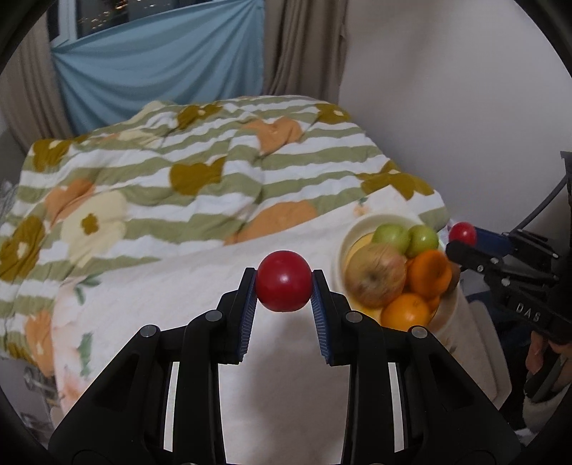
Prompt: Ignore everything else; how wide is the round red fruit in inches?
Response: 1.1

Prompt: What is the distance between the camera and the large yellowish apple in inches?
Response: 8.4

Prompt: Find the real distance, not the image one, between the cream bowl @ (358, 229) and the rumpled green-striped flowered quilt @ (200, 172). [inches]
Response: 19.2

